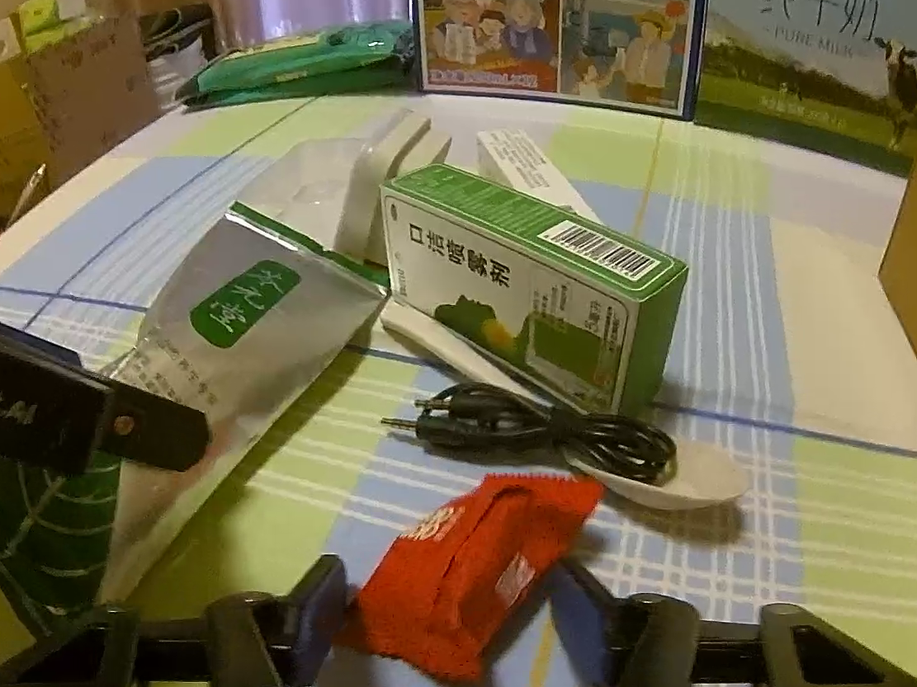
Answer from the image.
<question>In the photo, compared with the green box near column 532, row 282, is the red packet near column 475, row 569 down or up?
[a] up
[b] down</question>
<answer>[b] down</answer>
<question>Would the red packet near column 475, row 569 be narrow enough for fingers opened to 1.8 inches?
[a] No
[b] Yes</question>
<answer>[b] Yes</answer>
